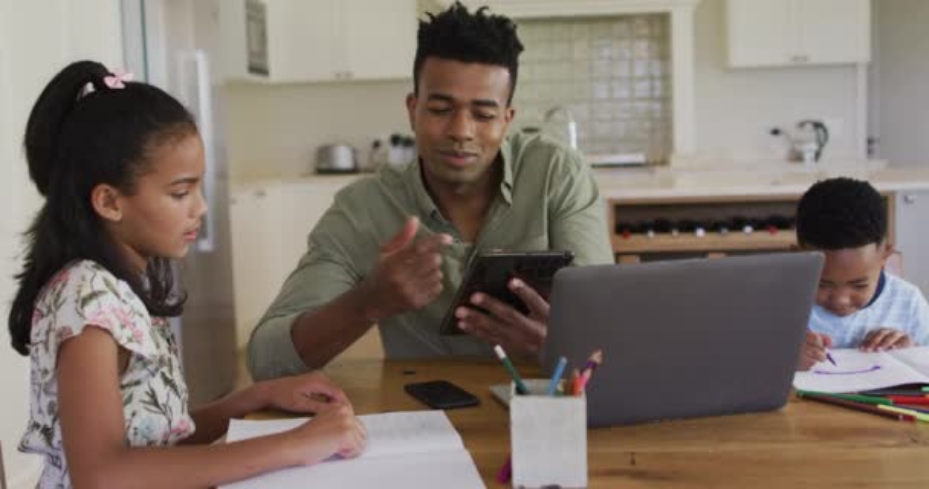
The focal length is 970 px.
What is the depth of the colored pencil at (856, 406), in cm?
126.3
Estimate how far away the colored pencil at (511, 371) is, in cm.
98.5
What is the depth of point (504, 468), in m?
1.019
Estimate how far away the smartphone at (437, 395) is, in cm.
137.1
